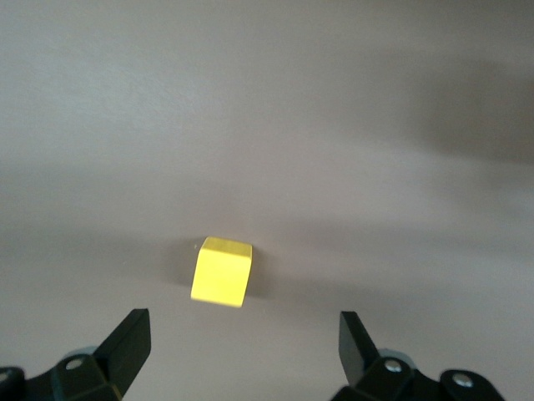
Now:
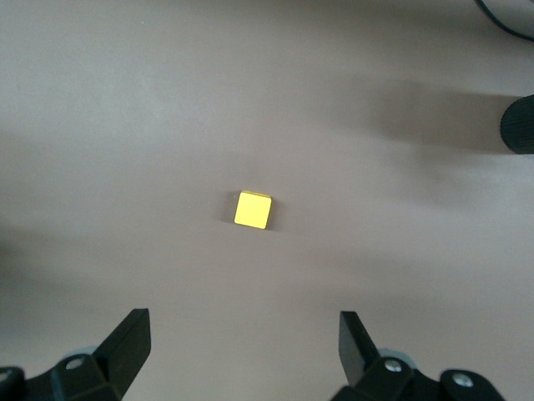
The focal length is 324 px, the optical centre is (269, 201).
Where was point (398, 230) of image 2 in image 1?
[448, 293]
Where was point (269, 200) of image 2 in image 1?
[248, 258]
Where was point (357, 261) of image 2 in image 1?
[386, 338]
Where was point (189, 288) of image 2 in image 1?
hidden
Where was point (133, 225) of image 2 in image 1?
[35, 292]
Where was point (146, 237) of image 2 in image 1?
[58, 310]
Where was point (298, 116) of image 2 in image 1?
[295, 117]
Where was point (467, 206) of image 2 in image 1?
out of view
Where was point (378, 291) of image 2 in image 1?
hidden
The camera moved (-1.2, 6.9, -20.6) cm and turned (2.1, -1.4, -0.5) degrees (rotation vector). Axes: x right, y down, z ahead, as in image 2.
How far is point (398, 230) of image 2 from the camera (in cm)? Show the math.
In image 1: (448, 293)
Lens distortion: small
With the camera's turn undone = (448, 293) rotated by (-2.1, 1.4, 0.5) degrees = (460, 309)
Parallax in y = 309 - 230 = 79 px
Pixels from centre = 309 - 201 = 108 px
Depth = (focal length * move down - pixels from centre * move ahead) / parallax = (324 * 6.9 - 108 * (-20.6)) / 79 = (2235.6 - (-2224.8)) / 79 = 4460.4 / 79 = 56.5 cm
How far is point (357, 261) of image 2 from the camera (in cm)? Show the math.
In image 1: (386, 338)
Lens distortion: small
With the camera's turn undone = (386, 338) rotated by (-2.1, 1.4, 0.5) degrees = (396, 355)
Parallax in y = 355 - 261 = 94 px
Pixels from centre = 355 - 201 = 154 px
Depth = (focal length * move down - pixels from centre * move ahead) / parallax = (324 * 6.9 - 154 * (-20.6)) / 94 = (2235.6 - (-3172.4)) / 94 = 5408 / 94 = 57.5 cm
